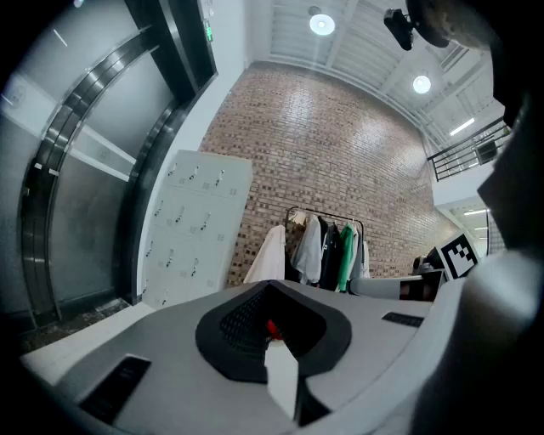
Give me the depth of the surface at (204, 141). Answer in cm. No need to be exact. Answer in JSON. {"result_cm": 172}
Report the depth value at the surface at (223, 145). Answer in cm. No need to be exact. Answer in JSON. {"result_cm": 173}
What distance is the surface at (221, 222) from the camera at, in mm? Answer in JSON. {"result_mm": 1147}
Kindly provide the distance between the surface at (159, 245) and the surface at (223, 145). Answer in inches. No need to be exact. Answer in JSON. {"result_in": 62}
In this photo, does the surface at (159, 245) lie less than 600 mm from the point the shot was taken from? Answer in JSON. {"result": false}
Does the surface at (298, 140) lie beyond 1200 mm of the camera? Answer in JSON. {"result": true}
